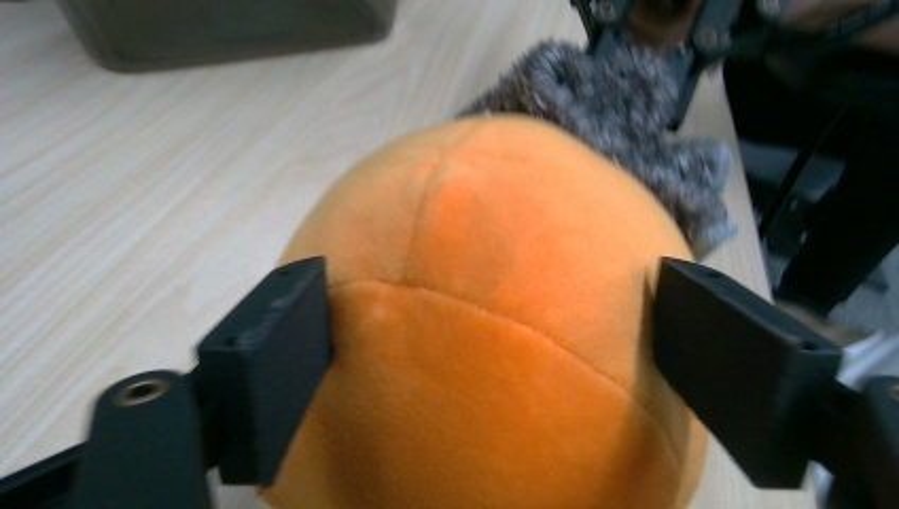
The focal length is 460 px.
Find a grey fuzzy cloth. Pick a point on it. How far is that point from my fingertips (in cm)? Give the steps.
Where the fingertips would meet: pixel (488, 285), depth ≈ 11.4 cm
Grey fuzzy cloth: pixel (607, 98), depth ≈ 14.5 cm
Forward = object depth − fingertip depth = 14.5 − 11.4 = 3.1 cm
Right of the fingertips ≈ 4.0 cm
Down from the fingertips ≈ -5.7 cm
Straight-line distance = √(forward² + right² + down²) = √(3.1² + 4.0² + (-5.7)²) = 7.6 cm
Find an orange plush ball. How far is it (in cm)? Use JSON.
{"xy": [497, 404], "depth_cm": 8.5}
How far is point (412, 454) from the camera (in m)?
0.09
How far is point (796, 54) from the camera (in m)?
0.30
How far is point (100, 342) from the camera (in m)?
0.17
